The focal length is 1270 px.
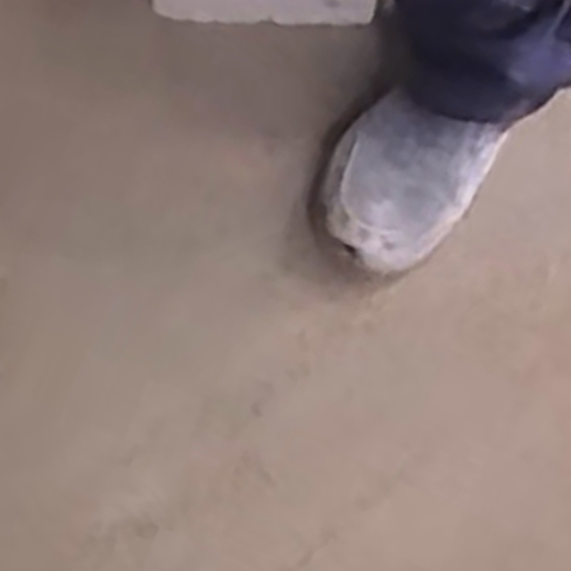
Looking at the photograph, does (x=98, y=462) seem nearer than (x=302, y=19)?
Yes

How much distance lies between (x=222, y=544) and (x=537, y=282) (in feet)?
0.99

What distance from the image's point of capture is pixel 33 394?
0.87 metres

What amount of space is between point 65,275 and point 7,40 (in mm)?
218

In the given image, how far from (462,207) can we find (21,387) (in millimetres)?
338

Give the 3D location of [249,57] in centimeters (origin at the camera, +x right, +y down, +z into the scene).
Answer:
(-2.9, -18.2, 100.6)

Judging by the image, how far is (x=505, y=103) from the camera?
2.938 ft

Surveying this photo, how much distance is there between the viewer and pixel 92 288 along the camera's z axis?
91.0cm

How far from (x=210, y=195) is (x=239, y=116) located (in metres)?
0.07

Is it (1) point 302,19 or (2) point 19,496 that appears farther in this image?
(1) point 302,19

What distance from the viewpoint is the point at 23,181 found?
0.94 m

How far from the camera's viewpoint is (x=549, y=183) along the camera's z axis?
3.170 ft

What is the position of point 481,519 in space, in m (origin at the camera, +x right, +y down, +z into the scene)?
(0.128, 0.154, 0.858)

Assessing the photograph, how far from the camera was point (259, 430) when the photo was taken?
0.87m

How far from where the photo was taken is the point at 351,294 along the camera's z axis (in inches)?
36.30

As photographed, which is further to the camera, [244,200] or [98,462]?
[244,200]

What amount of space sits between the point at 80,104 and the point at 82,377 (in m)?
0.23

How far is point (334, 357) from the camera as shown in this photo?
89.9 cm

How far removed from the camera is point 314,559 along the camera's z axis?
2.733 feet

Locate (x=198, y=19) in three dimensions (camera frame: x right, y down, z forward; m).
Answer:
(-0.070, -0.213, 1.009)

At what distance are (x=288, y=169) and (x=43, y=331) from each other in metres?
0.22
